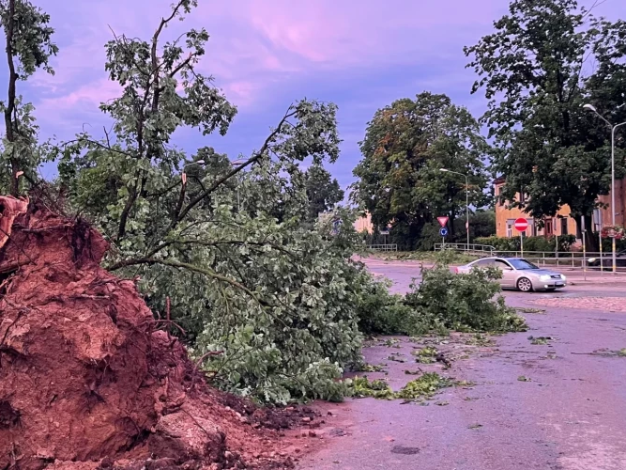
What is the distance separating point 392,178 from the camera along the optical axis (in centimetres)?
5988

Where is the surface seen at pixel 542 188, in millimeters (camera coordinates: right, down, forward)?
(12937, -2629, 38488)

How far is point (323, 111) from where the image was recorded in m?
9.90

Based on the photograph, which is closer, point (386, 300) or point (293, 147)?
point (293, 147)

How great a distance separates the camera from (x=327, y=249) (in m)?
10.1

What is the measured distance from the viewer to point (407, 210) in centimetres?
6099

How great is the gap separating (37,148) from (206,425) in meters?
4.77

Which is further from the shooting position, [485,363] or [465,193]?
[465,193]

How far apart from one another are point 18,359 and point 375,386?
198 inches

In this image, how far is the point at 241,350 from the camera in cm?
713

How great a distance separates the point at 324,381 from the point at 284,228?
90.2 inches

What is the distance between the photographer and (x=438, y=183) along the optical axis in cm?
5636

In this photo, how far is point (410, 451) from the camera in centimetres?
593

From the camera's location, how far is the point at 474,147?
5850 centimetres

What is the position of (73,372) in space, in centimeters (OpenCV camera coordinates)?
(-172, 99, 473)

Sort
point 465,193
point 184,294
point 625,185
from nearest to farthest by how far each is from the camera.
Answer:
point 184,294, point 625,185, point 465,193

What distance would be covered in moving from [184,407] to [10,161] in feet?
14.3

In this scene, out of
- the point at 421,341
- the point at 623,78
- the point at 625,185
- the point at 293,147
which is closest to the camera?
the point at 293,147

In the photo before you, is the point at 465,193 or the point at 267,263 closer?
the point at 267,263

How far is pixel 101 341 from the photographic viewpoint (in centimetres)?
474

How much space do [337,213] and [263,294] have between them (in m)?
2.84

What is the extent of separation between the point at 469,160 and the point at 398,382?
166 feet

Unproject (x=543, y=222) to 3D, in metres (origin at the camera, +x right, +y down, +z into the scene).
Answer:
(15.38, -0.84, 45.40)
